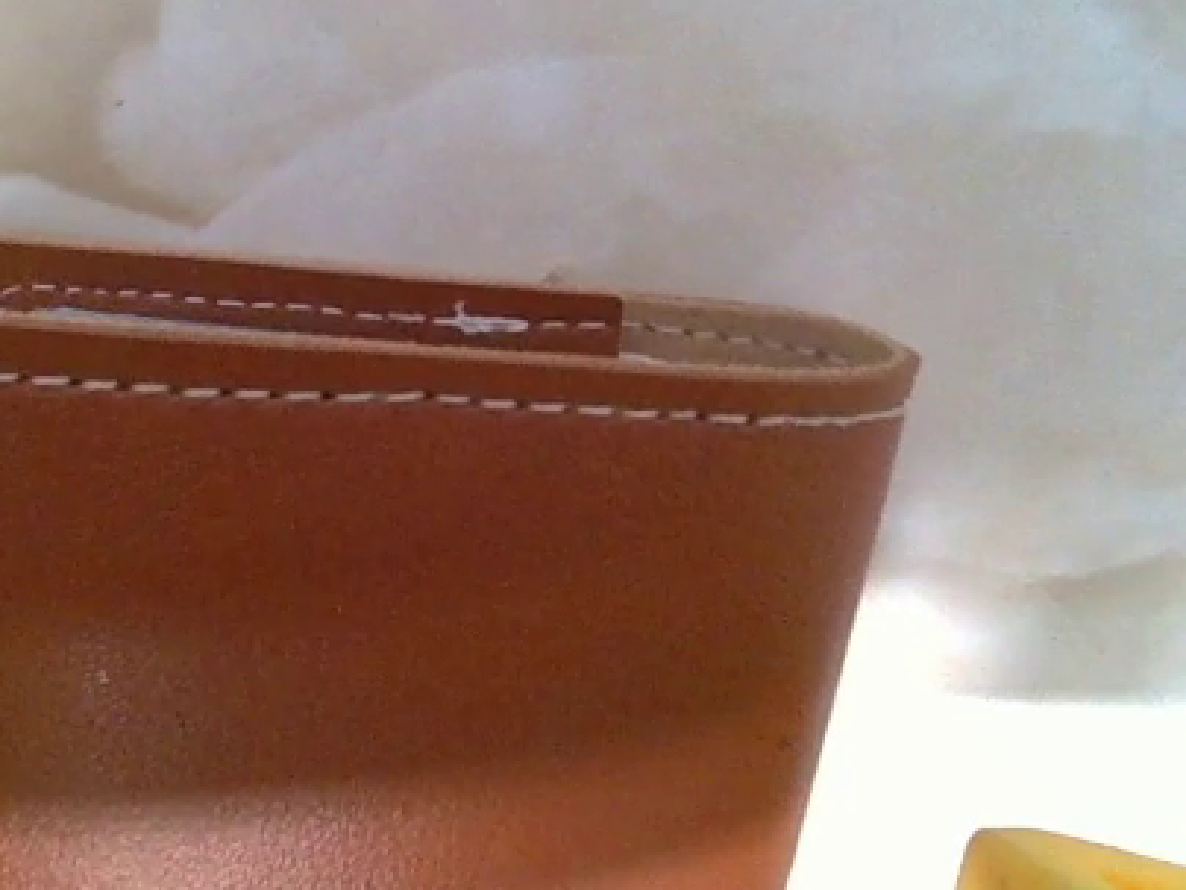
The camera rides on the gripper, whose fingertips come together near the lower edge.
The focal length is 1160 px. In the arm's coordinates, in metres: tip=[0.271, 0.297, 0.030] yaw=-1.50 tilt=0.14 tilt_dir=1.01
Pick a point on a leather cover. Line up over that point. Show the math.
Leather cover: at (347, 635)
Where the gripper would land: (442, 886)
Offset right in the picture: about -0.005 m
Offset up in the picture: about 0.028 m
Picture right, in the arm's axes = (cos(yaw), sin(yaw)) = (cos(-1.50), sin(-1.50)) = (0.071, -0.997)
Picture up, in the arm's axes = (-sin(yaw), cos(yaw)) = (0.997, 0.071)
Move = offset right * picture right + offset up * picture up = -0.005 * (0.071, -0.997) + 0.028 * (0.997, 0.071) = (0.028, 0.007) m
New position = tip + move = (0.271, 0.297) + (0.028, 0.007) = (0.299, 0.304) m
Distance to move = sqrt(0.028^2 + 0.007^2) = 0.029 m
Lined up before moving (within 0.02 m)? 0.029 >= 0.02, so no
